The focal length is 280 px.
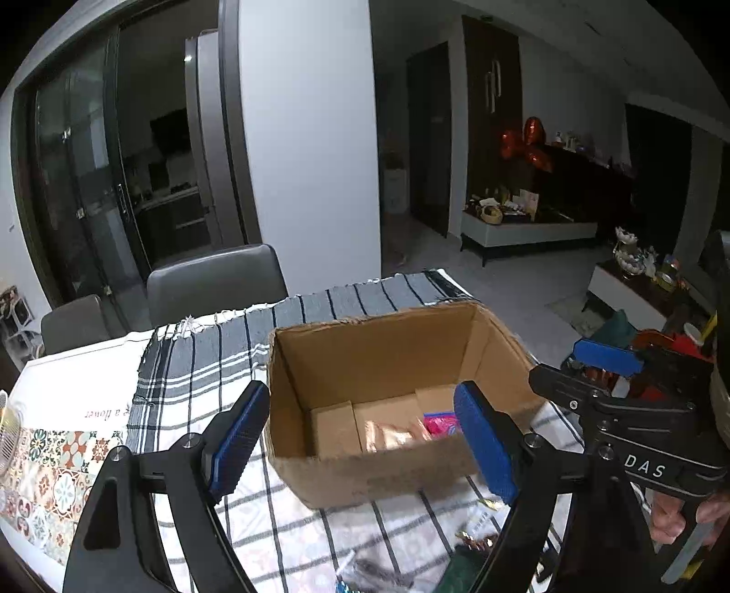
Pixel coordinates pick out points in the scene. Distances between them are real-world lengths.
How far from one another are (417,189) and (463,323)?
318.9 centimetres

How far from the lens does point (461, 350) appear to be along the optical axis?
1.113 feet

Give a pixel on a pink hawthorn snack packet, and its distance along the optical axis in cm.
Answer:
[440,422], 30.5 cm

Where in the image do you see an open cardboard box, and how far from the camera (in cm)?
(383,347), 31.1 cm

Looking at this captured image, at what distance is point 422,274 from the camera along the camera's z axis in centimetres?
66.3

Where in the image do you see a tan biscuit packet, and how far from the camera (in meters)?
[395,436], 0.289 meters

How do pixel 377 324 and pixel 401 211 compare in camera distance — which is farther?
pixel 401 211

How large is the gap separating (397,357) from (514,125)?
8.891 feet

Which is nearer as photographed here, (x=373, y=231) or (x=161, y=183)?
(x=373, y=231)

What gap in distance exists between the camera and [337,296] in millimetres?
604

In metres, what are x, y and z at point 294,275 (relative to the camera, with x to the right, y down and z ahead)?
(-0.346, -0.180, 1.418)

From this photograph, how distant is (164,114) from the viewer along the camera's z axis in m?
2.00

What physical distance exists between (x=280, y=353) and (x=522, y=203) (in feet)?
8.64

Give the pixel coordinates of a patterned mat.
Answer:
(46,475)

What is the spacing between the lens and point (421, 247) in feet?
8.40

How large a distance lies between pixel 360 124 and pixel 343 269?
756mm

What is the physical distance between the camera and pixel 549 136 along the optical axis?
1995mm

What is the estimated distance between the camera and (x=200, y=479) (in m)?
0.06

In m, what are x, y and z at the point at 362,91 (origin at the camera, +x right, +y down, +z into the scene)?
(0.005, -0.982, 0.976)

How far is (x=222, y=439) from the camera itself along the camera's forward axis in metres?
0.07

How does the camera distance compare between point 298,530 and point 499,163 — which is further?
point 499,163
